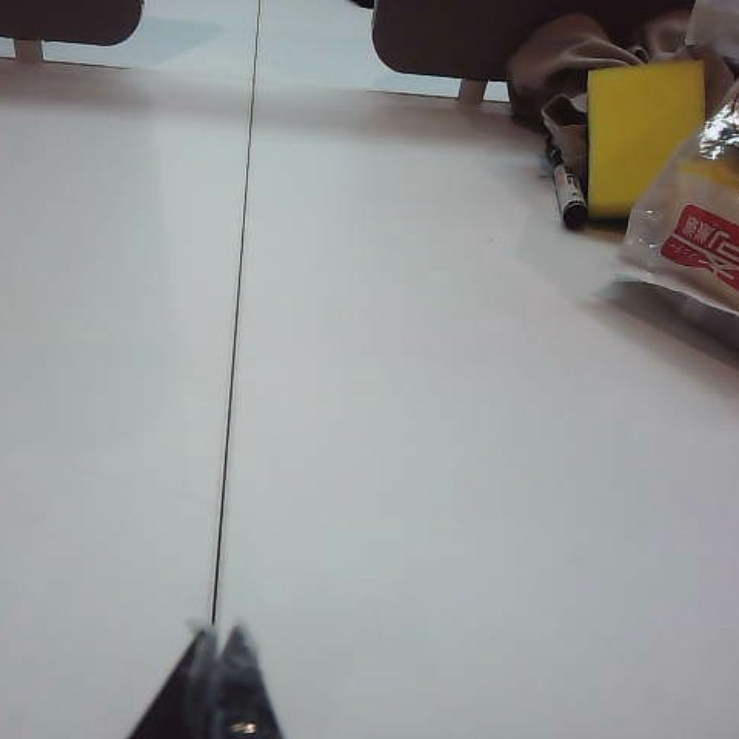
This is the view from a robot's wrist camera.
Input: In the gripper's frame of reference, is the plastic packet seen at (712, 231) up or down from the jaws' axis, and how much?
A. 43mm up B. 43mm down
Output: B
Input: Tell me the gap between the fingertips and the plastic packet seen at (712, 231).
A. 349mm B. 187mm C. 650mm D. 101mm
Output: A
